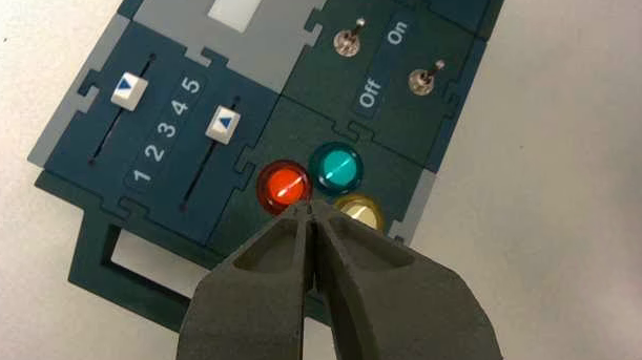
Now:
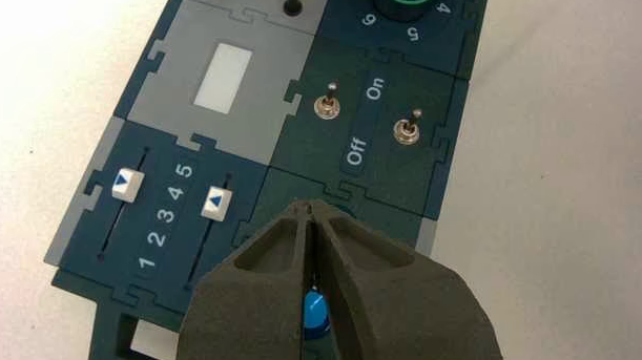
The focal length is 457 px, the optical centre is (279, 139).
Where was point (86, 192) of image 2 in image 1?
[80, 93]
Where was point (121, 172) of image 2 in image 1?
[125, 76]
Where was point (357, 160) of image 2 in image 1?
[370, 102]
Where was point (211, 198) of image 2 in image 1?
[220, 119]
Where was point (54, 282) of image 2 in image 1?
[37, 183]
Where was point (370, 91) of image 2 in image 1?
[391, 35]
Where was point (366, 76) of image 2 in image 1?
[390, 18]
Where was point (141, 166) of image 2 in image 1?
[144, 73]
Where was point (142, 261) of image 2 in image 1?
[137, 174]
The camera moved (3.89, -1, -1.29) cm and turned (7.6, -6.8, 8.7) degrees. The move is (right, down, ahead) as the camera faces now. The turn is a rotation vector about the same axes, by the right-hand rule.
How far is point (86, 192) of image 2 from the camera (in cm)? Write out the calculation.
Same point in image 1: (80, 93)
Lens distortion: small
With the camera's turn undone = (80, 93) rotated by (-7.6, 6.8, -8.7) degrees = (142, 180)
Parallax in x = 142 - 86 = 56 px
Pixels from centre = 142 - 279 = -137 px
Depth = (focal length · move right - pixels from centre · move ahead) / parallax = (457 · 3.89 - (-137) · (-1.29)) / 56 = (1777.73 - 176.73) / 56 = 1601 / 56 = 28.6 cm
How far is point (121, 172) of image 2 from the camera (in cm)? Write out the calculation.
Same point in image 1: (125, 76)
Lens distortion: small
With the camera's turn undone = (125, 76) rotated by (-7.6, 6.8, -8.7) degrees = (181, 157)
Parallax in x = 181 - 121 = 60 px
Pixels from centre = 181 - 279 = -98 px
Depth = (focal length · move right - pixels from centre · move ahead) / parallax = (457 · 3.89 - (-98) · (-1.29)) / 60 = (1777.73 - 126.42) / 60 = 1651.31 / 60 = 27.5 cm
